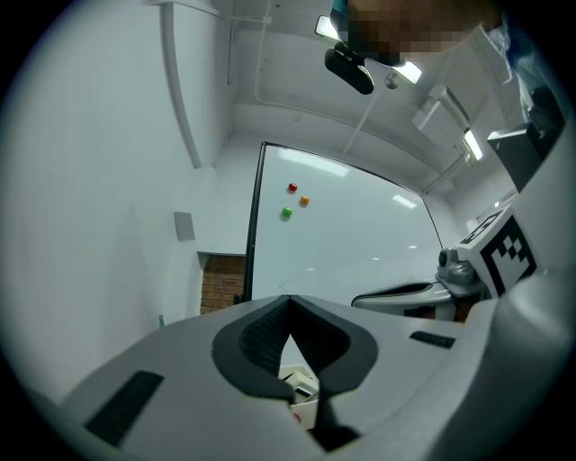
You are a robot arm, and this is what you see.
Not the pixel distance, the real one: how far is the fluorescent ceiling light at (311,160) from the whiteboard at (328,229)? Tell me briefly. From the fluorescent ceiling light at (311,160) to the whiteboard at (328,229) it is 317 mm.
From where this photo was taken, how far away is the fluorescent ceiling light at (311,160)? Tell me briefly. The estimated depth of the fluorescent ceiling light at (311,160) from the camera is 527 mm.
